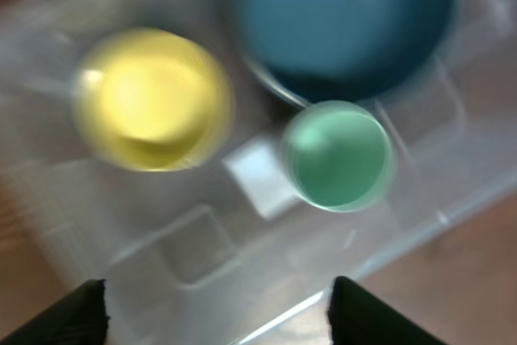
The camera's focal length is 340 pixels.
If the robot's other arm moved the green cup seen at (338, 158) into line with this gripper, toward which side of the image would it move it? left
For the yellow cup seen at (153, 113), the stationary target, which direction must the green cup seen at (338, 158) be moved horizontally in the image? left
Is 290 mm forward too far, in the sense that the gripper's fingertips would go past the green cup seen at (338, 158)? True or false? true
